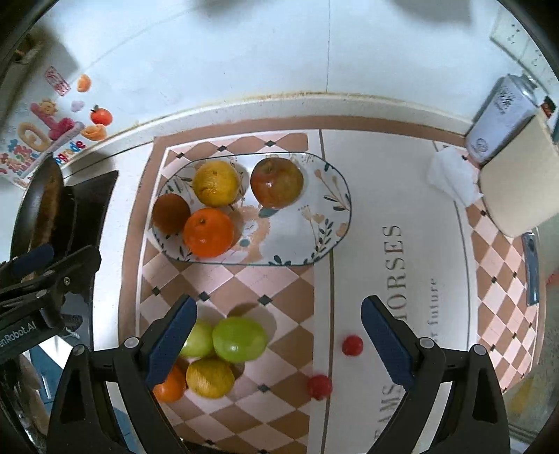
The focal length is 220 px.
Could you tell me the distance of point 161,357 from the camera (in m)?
0.068

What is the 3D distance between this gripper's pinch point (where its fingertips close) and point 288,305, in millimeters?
140

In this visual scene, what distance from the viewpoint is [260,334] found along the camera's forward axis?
0.219 metres

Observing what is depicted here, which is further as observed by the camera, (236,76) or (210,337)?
(236,76)

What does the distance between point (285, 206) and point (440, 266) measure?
0.788 ft

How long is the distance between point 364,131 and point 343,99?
6.6 centimetres

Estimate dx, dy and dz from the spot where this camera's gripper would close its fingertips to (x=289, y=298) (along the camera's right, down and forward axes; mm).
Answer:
(13, 39, 133)

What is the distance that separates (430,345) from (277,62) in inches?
14.27

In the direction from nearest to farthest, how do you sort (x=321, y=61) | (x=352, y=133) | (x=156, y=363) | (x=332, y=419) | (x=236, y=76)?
(x=156, y=363)
(x=332, y=419)
(x=321, y=61)
(x=236, y=76)
(x=352, y=133)

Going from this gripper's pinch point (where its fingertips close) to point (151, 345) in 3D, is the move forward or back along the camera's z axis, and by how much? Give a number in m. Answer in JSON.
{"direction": "back", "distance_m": 0.063}

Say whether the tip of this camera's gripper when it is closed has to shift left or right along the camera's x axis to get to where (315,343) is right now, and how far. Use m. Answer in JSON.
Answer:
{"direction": "right", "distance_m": 0.045}

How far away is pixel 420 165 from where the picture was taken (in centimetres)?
29.4

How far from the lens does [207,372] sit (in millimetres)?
198

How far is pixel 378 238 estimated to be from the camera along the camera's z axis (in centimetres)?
27.0

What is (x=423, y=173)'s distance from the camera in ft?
0.951

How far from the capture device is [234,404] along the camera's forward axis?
0.225 metres

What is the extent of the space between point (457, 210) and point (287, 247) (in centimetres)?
29.3

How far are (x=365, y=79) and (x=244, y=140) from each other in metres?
0.234

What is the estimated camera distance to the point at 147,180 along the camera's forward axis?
0.345 meters

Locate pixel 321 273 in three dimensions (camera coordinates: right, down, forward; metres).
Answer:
(0.055, 0.046, 0.266)

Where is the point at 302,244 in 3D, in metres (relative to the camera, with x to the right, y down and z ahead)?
(0.031, 0.009, 0.268)

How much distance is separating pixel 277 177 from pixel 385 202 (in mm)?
163

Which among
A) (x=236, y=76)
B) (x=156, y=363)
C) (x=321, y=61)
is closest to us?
(x=156, y=363)

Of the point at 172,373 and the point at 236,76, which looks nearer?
the point at 172,373

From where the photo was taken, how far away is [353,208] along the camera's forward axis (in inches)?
11.27

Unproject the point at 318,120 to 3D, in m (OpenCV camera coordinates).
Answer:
(0.072, -0.207, 0.339)

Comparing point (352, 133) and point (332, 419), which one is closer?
point (332, 419)
